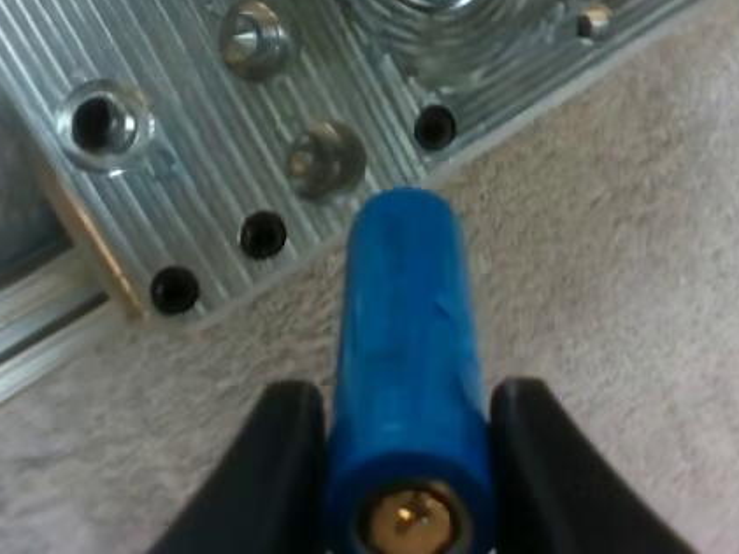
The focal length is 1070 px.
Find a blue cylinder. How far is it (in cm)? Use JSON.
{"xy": [409, 412], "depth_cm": 9.9}
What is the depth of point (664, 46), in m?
0.330
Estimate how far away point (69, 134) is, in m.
0.215
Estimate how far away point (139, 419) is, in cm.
28.4
